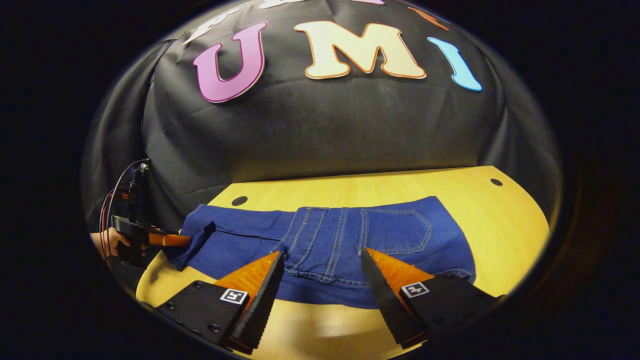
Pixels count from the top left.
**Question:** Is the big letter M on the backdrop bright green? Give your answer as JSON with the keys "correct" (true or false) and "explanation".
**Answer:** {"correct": false, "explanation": "The letter M is pale cream with an orange edge, not bright green."}

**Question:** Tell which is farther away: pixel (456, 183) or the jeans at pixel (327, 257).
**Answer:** Pixel (456, 183).

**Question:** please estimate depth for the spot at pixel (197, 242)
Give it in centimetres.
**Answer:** 25.4 cm.

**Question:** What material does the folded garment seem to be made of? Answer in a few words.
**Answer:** Blue denim

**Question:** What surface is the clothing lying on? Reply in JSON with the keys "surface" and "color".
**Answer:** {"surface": "wooden tabletop", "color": "light yellowish brown"}

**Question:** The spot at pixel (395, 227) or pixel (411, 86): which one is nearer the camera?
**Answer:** The spot at pixel (395, 227).

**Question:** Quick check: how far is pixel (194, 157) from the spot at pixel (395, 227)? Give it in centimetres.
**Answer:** 69.1 cm.

